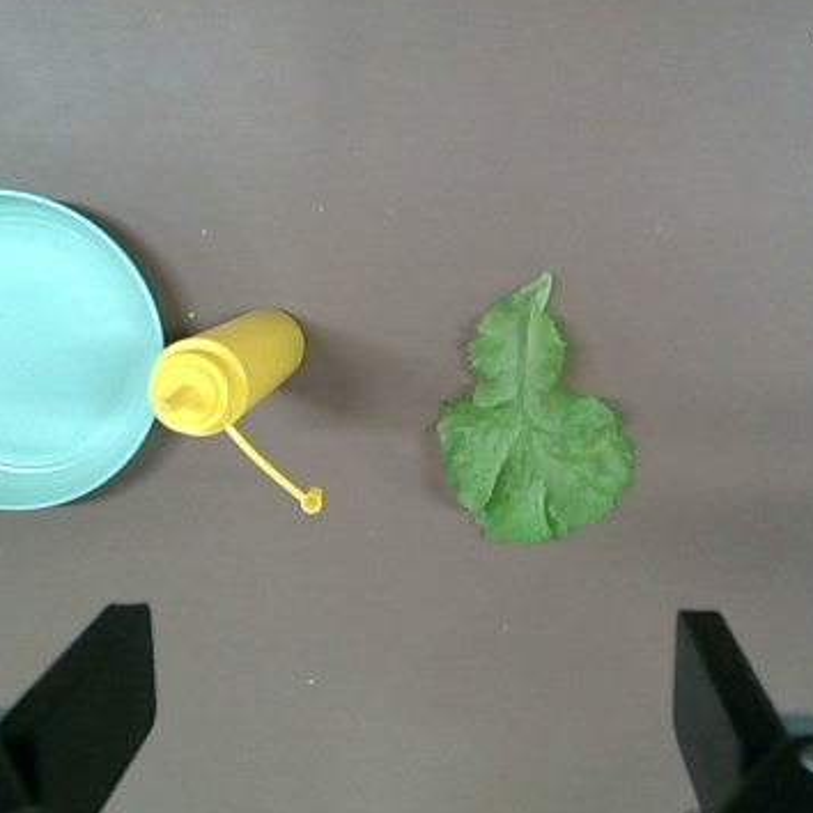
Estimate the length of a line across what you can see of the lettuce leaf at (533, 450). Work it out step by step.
Physical size ≈ 14.5 cm
Endpoints: (475, 329), (572, 532)
Apparent size = sqrt((572 - 475)^2 + (532 - 329)^2) = 225 px
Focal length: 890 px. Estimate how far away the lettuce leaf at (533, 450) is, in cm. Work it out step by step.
Distance = focal length * physical size / apparent size = 890 * 14.5 / 225 = 57.4 cm
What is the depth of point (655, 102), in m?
0.538
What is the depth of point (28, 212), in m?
0.536
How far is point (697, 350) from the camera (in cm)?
55.7
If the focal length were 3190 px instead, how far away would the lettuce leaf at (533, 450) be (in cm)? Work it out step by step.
Distance = focal length * physical size / apparent size = 3190 * 14.5 / 225 = 205.6 cm
